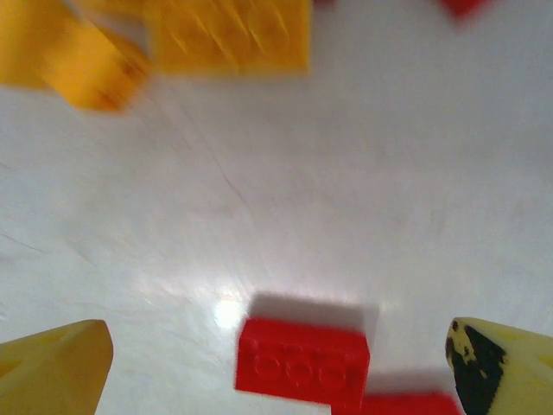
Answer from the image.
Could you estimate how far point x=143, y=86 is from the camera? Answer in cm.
Maybe 16.5 cm.
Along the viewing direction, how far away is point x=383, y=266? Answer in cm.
Close to 17.1 cm.
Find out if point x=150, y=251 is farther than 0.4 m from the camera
no
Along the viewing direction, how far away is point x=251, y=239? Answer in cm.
It's roughly 17.6 cm from the lens.
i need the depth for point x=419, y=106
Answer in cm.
Depth: 15.3 cm.
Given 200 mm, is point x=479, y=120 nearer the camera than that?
yes
